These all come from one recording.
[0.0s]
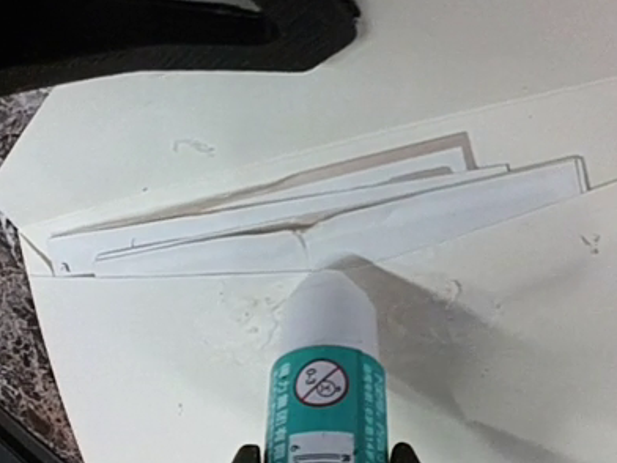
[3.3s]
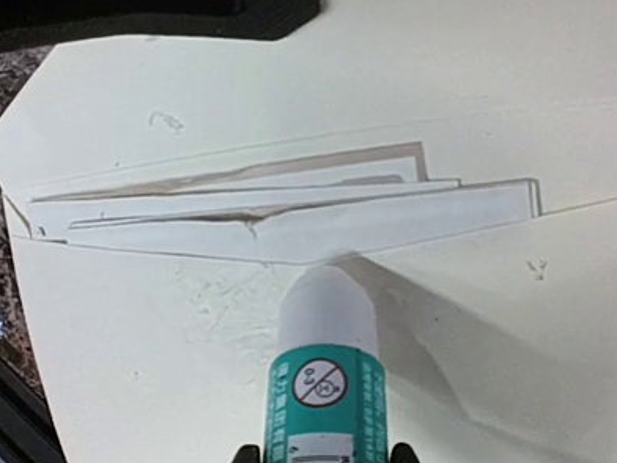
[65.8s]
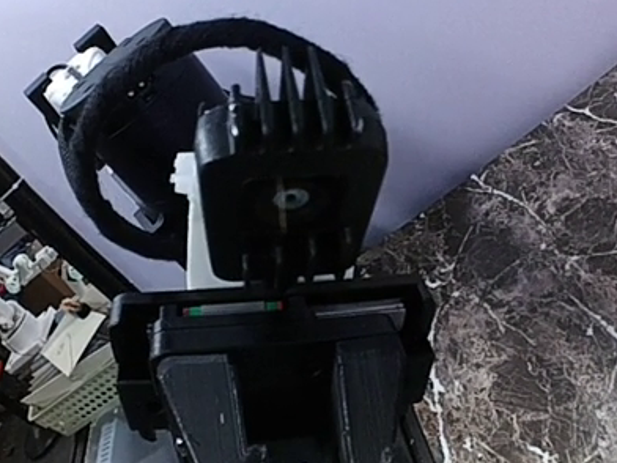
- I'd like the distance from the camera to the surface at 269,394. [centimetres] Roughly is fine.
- 16 centimetres
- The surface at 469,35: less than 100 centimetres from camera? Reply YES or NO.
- YES
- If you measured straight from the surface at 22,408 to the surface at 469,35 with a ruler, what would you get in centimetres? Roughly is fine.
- 327 centimetres
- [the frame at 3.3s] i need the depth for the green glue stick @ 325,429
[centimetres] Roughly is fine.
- 9 centimetres
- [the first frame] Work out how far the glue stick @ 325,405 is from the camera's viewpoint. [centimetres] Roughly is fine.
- 9 centimetres
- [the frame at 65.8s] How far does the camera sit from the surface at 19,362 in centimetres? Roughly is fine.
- 113 centimetres
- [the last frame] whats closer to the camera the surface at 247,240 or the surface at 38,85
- The surface at 247,240
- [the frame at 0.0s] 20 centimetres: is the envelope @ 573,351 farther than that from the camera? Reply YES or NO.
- NO
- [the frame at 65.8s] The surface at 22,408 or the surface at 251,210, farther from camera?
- The surface at 22,408
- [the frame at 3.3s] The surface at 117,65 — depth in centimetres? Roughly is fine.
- 13 centimetres
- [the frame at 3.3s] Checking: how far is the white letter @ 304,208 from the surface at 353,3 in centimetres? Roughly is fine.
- 5 centimetres
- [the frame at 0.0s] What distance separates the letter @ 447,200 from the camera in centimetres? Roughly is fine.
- 11 centimetres
